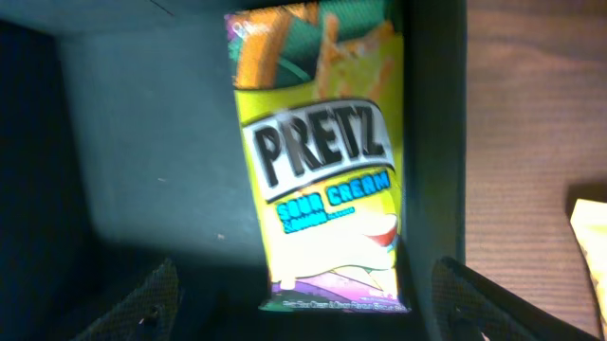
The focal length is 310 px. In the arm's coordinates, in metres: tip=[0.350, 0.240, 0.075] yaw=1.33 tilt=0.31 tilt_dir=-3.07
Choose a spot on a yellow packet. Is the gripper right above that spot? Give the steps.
Yellow packet: pixel (317, 50)
Going straight down, the gripper lands at: (310, 233)
Gap right in the picture ≈ 0.002 m
Gap up in the picture ≈ 0.081 m
Picture right, in the arm's axes = (cos(yaw), sin(yaw)) = (cos(1.33), sin(1.33)) = (0.238, 0.971)
Picture up, in the arm's axes = (-sin(yaw), cos(yaw)) = (-0.971, 0.238)
Move = gap right × picture right + gap up × picture up = 0.002 × (0.238, 0.971) + 0.081 × (-0.971, 0.238) = (-0.078, 0.021) m
Goal = tip + move = (0.350, 0.240) + (-0.078, 0.021) = (0.272, 0.261) m
Distance to move = √((-0.078)² + 0.021²) = 0.081 m
Lined up (within 0.02 m)? 0.081 ≥ 0.02, so no
